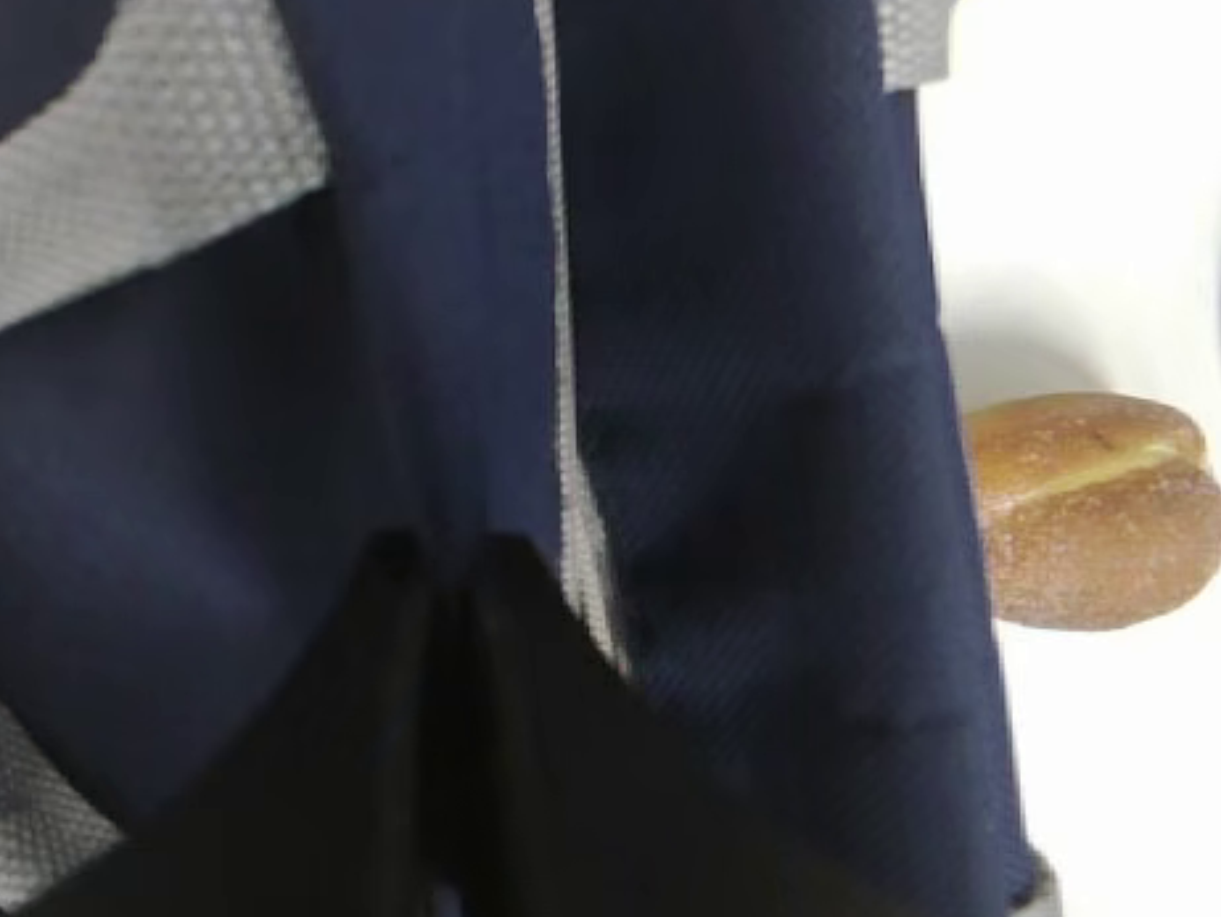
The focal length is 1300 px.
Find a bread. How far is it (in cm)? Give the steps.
Pixel: (1106, 519)
Opposite edges: (1085, 395), (1122, 625)
Size in pixels = sqrt((1122 - 1085)^2 + (625 - 395)^2) = 233 px
Actual size ≈ 6.8 cm
Depth = focal length * actual size / size in pixels = 1300 * 6.8 / 233 = 37.9 cm
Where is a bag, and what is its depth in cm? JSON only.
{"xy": [236, 165], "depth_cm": 10.7}
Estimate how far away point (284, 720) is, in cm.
8.4
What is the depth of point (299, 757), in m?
0.079
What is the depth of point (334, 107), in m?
0.106
